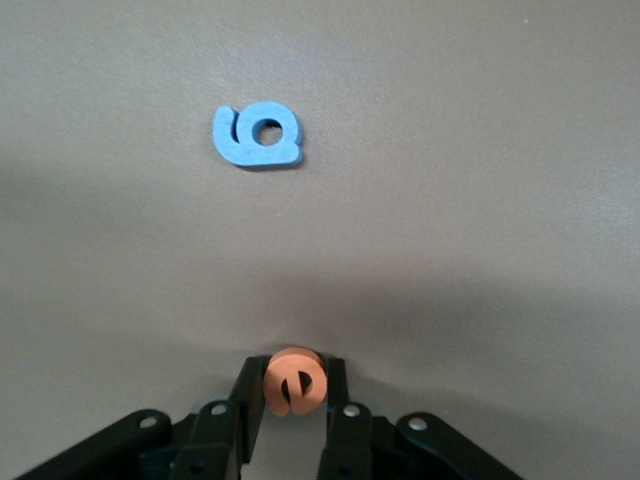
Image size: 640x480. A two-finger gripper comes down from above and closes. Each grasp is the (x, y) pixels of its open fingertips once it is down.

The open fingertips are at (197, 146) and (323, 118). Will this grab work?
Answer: Yes

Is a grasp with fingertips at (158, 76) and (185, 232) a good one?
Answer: No

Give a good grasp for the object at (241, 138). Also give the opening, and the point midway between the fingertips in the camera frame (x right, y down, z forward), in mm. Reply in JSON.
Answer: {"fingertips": [[258, 76], [263, 194]], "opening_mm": 46, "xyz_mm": [-24, -42, 153]}

